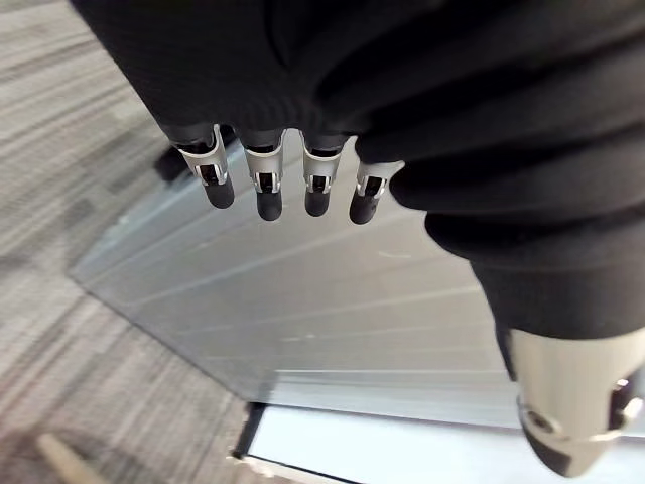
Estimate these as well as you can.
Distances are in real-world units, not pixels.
The estimated distance from pixel (411, 337) to pixel (302, 52) is 12in.
Taking depth into account, pixel (203, 146) and pixel (549, 264) are 5in apart.
Pixel (411, 337) appears at a camera distance of 12in.
Of the two, pixel (569, 403) and pixel (549, 264), the one nearest the camera is pixel (549, 264).
From the camera's viewpoint, the farther of pixel (203, 146) and pixel (290, 71) is pixel (203, 146).
The Euclidean distance from pixel (290, 71) to pixel (569, 403) measures 5in.
